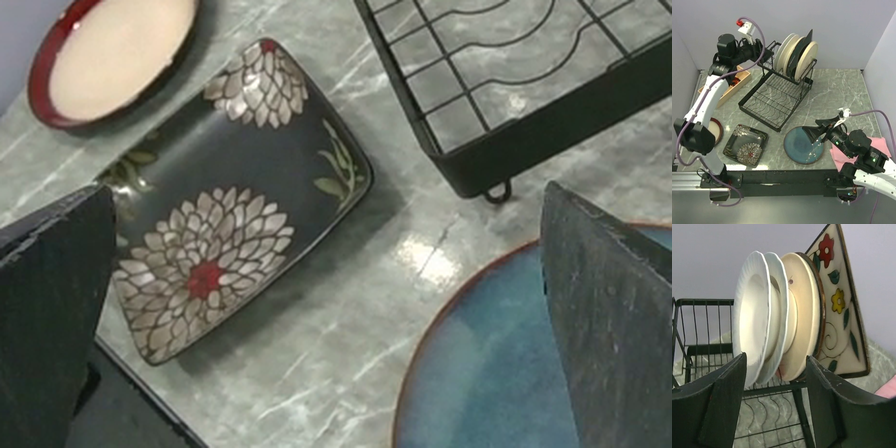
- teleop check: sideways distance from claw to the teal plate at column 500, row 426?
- 7.9 centimetres right.
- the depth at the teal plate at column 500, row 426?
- Around 37.4 centimetres.
